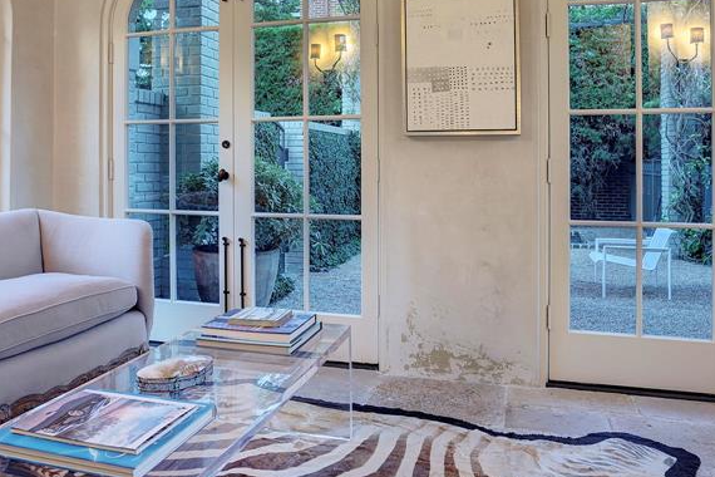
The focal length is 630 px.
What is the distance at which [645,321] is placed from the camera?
289 centimetres

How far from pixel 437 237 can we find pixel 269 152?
38.1 inches

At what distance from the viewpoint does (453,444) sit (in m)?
2.31

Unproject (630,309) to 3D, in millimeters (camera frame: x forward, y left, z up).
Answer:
(2900, -1190, -297)

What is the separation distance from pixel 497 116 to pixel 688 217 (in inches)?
36.0

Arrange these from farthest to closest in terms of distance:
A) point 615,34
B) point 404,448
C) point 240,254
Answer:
1. point 240,254
2. point 615,34
3. point 404,448

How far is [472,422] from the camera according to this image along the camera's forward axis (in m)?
2.53

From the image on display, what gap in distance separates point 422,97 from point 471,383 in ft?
4.38

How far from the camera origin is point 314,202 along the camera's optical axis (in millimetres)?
3202

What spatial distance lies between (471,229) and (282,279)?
39.5 inches

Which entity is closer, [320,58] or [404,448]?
[404,448]

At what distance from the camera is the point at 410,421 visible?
8.29 feet

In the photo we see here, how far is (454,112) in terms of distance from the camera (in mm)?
2892

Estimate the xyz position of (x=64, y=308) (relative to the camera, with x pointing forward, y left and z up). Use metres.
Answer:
(2.32, 1.09, -0.25)

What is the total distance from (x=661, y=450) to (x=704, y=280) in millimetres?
859

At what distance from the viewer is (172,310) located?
3.46 metres

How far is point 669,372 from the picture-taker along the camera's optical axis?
9.43 feet

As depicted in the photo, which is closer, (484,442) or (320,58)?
(484,442)

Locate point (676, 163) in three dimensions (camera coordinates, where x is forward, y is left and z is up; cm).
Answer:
(280, -138, 34)

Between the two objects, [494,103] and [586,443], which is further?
[494,103]

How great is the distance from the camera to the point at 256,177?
128 inches

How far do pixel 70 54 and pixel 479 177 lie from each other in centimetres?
241

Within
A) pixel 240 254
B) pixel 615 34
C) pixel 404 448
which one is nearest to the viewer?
pixel 404 448
